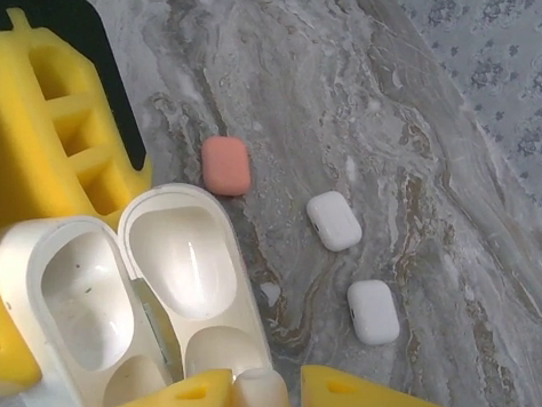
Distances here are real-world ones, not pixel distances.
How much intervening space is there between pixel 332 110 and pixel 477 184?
8.42 inches

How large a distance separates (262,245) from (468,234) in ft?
0.866

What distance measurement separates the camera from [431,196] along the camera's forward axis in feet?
1.747

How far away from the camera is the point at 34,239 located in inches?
2.87

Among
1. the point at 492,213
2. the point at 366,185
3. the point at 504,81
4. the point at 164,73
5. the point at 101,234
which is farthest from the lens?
the point at 504,81

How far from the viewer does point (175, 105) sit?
17.66 inches

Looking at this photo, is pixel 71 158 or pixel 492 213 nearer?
pixel 71 158

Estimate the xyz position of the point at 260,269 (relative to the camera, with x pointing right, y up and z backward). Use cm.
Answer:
(-1.0, -6.0, -40.5)

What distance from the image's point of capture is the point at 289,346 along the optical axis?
383mm

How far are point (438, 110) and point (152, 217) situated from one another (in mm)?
597

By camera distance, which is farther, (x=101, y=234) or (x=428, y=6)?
(x=428, y=6)

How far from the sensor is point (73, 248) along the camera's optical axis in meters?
0.080

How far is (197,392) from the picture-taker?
79 millimetres

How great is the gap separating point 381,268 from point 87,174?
1.311ft

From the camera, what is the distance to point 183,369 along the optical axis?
0.297ft

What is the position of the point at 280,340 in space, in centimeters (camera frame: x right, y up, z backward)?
(0.8, -11.8, -38.2)

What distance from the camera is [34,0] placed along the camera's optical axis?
87mm

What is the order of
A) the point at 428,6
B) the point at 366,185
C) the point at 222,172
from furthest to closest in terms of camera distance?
the point at 428,6 → the point at 366,185 → the point at 222,172

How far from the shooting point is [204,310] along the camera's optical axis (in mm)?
89

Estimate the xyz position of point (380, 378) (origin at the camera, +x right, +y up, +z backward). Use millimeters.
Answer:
(99, -160, -402)

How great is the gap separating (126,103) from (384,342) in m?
0.363

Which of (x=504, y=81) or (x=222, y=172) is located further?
(x=504, y=81)
